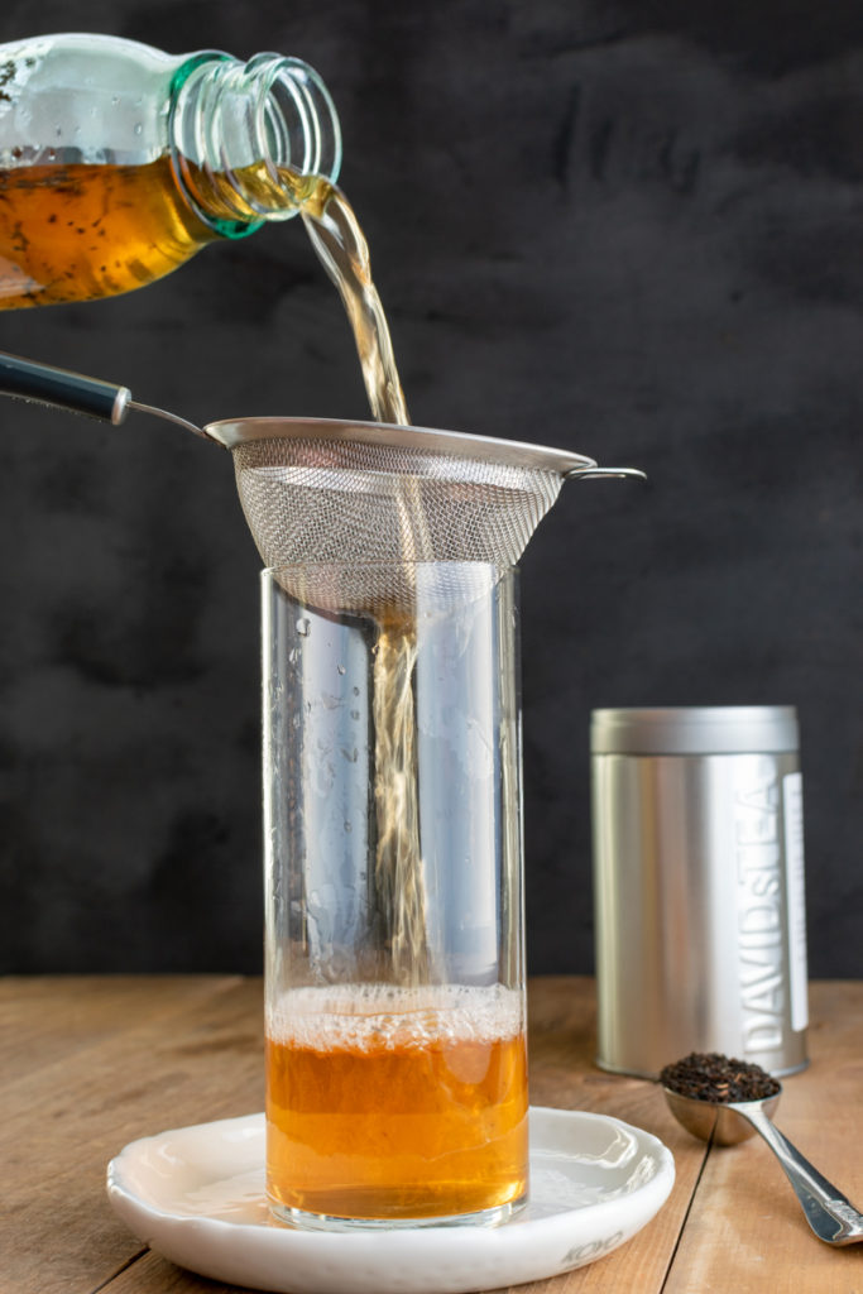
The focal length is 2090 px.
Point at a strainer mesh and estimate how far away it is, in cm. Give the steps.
Pixel: (386, 502)
Edges: (240, 494), (546, 509)
Size in the image = √((546 - 240)² + (509 - 494)²) = 306 px
True size ≈ 7.7 cm
Distance from the camera = focal length · true size / size in the image = 2090 · 7.7 / 306 = 52.6 cm
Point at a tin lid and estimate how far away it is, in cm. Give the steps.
Pixel: (696, 729)
Edges: (590, 732), (797, 729)
Size in the image = √((797 - 590)² + (732 - 729)²) = 207 px
True size ≈ 6.8 cm
Distance from the camera = focal length · true size / size in the image = 2090 · 6.8 / 207 = 68.7 cm
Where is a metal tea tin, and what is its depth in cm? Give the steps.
Pixel: (698, 886)
Edges: (693, 708), (703, 1049)
Size in the image = √((703 - 693)² + (1049 - 708)²) = 341 px
True size ≈ 11.2 cm
Distance from the camera = focal length · true size / size in the image = 2090 · 11.2 / 341 = 68.6 cm
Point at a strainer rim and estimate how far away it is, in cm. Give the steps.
Pixel: (401, 440)
Edges: (207, 425), (595, 460)
Size in the image = √((595 - 207)² + (460 - 425)²) = 390 px
True size ≈ 9.5 cm
Distance from the camera = focal length · true size / size in the image = 2090 · 9.5 / 390 = 50.9 cm
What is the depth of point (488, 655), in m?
0.500
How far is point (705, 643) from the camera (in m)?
0.912
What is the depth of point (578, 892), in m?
0.926
